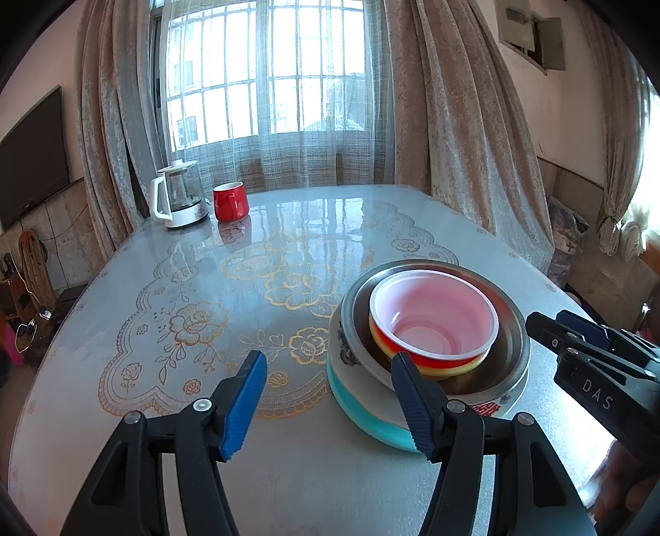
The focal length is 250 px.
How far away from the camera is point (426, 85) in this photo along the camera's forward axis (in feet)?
2.363

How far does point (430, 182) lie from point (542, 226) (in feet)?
2.536

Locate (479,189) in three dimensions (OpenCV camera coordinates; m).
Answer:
(0.617, -0.403, 0.847)

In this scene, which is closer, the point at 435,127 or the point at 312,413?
the point at 312,413

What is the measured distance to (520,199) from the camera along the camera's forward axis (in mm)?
940

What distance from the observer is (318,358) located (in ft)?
0.854

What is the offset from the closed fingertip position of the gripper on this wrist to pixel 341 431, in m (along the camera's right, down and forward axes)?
(0.011, 0.088, 0.062)

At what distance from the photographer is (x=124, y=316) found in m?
0.306

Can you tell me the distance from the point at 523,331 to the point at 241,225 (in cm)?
57.5

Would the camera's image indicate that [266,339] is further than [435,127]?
No

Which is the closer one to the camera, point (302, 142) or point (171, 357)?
point (171, 357)

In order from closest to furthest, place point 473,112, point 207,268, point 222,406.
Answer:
1. point 222,406
2. point 207,268
3. point 473,112

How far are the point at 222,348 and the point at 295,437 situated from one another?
0.448ft

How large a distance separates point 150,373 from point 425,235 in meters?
0.540

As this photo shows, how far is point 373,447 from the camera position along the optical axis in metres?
0.179

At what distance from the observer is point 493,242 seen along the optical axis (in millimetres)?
494

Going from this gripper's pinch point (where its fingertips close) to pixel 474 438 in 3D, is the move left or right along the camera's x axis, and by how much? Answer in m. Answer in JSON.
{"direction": "right", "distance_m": 0.043}

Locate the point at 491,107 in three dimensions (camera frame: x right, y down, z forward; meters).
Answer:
(0.723, -0.800, 0.731)

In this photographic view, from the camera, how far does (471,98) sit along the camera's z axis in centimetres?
66.3

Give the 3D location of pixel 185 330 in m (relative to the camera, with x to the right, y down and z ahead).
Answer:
(-0.186, 0.055, 0.290)

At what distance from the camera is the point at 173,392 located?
8.40 inches

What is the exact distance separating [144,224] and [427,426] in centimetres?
89.7

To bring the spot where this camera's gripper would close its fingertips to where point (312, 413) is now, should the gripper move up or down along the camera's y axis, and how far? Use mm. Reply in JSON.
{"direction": "down", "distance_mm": 77}

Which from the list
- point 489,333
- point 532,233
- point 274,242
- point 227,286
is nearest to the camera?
point 489,333

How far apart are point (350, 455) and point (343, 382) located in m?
0.066

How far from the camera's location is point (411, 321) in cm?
25.2

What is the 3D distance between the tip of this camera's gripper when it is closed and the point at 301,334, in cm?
16.2
